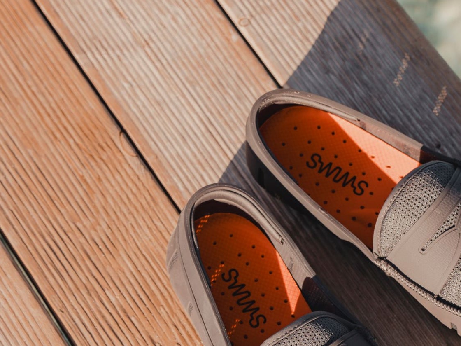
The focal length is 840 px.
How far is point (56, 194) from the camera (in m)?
0.65
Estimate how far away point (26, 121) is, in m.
0.66
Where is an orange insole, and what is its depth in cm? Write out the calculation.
Position in the image: (337, 164)
Edge pixels: (271, 115), (385, 201)
Apparent span = √((385 - 271)² + (201 - 115)²) = 143 px
Physical span ≈ 10.7 cm
Distance from the camera = focal length × physical span / apparent span = 840 × 10.7 / 143 = 62.9 cm
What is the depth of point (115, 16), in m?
0.68
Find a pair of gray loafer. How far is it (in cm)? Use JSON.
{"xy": [323, 345], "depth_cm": 55.5}
